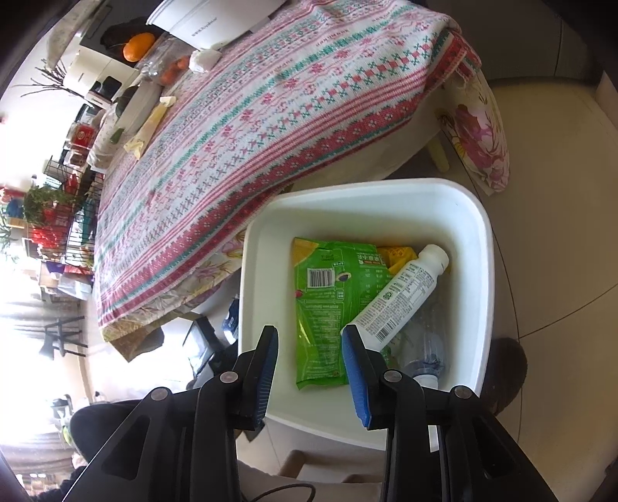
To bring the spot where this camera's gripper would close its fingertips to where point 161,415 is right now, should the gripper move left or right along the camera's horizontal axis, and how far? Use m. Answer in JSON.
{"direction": "left", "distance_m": 0.045}

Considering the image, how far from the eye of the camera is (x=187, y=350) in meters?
0.36

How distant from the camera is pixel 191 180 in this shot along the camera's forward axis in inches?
8.89

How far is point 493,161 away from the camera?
21.9cm

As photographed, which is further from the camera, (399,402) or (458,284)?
(458,284)

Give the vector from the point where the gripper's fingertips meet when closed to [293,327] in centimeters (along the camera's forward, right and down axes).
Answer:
(15.2, -2.2, 3.1)

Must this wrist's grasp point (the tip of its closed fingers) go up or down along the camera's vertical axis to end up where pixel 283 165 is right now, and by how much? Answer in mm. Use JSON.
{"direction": "up", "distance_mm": 122}

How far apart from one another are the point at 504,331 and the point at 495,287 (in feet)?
0.27

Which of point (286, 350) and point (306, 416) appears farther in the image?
point (286, 350)

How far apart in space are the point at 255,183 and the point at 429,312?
0.809 feet

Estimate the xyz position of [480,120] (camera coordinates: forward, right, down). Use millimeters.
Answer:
(172, 187, -167)

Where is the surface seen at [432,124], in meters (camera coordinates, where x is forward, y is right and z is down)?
(0.234, 0.157, -0.189)

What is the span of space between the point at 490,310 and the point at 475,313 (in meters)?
0.02

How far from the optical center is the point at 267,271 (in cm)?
25.1

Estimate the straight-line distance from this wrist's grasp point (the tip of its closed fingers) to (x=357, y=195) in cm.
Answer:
12.4

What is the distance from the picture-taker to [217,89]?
243 millimetres

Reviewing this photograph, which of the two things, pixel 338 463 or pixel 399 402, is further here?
pixel 338 463

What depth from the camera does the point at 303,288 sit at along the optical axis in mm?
276

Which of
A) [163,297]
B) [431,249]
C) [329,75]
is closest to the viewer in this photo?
[329,75]

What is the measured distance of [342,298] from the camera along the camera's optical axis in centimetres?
27.6

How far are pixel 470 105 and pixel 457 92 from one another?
0.02m

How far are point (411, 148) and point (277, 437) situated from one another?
656mm

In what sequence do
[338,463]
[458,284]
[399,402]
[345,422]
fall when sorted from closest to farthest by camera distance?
[399,402], [345,422], [458,284], [338,463]

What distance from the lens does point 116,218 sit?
1.199 ft

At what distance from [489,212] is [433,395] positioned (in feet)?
1.37

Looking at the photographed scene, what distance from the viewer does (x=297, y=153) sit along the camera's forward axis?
0.17 m

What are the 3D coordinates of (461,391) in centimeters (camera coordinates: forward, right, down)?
(6.4, 5.4, 4.3)
